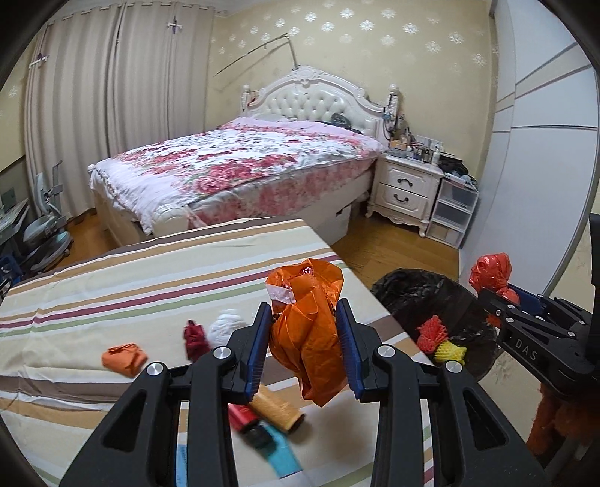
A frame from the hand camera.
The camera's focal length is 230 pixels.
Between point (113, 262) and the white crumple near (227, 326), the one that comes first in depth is the white crumple near (227, 326).
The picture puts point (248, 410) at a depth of 6 inches.
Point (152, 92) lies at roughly 69 inches from the camera.
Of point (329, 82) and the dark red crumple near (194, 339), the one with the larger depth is point (329, 82).
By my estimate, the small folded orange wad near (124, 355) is 7 inches from the camera.
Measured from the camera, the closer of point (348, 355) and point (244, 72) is point (348, 355).
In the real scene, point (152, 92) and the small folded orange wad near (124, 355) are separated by 118 inches, point to point.
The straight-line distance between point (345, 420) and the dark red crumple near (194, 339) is 6 inches.
